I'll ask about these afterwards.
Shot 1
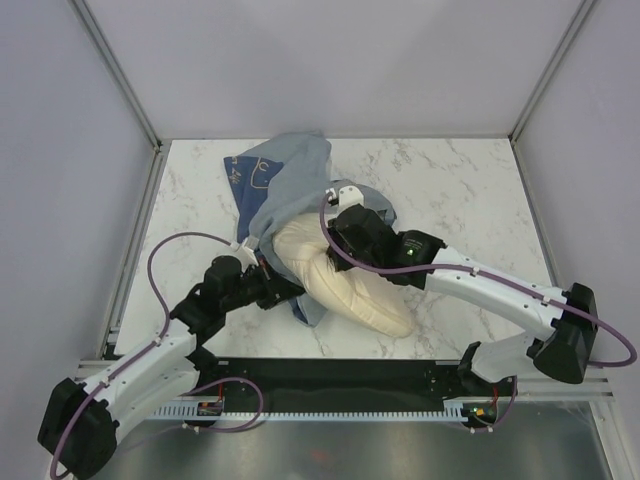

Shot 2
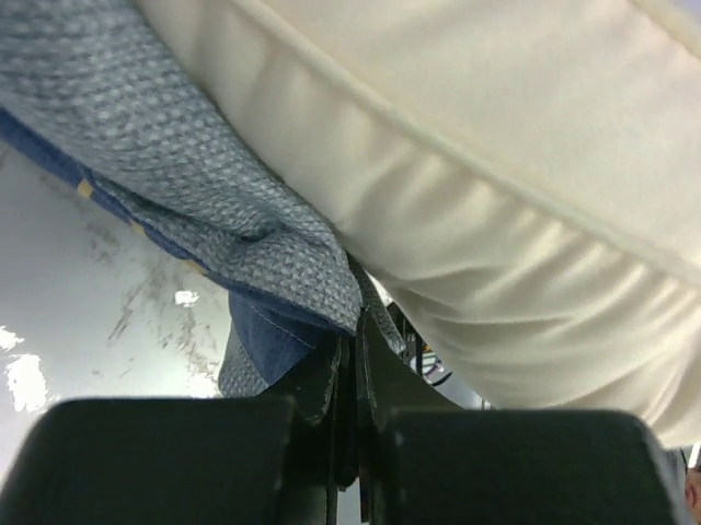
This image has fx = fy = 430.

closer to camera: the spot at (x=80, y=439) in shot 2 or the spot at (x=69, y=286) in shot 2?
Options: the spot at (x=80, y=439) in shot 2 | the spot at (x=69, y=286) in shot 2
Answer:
the spot at (x=80, y=439) in shot 2
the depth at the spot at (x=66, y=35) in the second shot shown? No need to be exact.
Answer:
3 inches
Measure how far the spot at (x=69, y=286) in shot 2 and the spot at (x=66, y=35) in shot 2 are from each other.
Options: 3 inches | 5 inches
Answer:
5 inches
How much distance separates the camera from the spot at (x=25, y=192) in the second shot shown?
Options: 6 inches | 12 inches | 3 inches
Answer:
6 inches
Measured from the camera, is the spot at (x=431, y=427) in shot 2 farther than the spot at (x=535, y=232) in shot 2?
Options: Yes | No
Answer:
No
